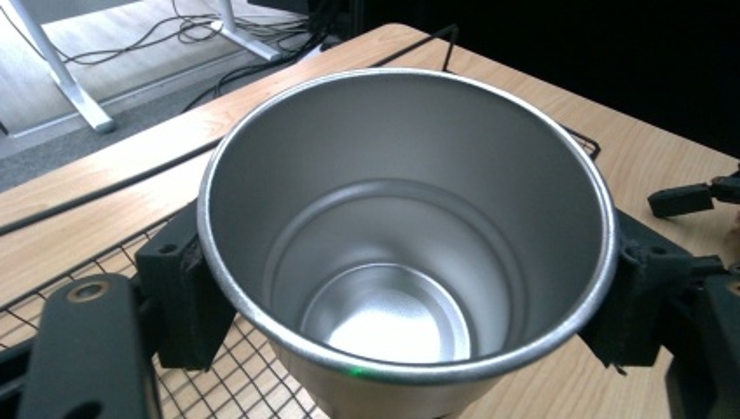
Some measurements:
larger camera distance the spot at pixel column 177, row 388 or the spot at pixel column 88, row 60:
the spot at pixel column 88, row 60
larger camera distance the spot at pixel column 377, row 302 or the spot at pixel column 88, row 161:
the spot at pixel column 88, row 161
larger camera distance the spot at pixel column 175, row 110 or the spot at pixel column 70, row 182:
the spot at pixel column 175, row 110
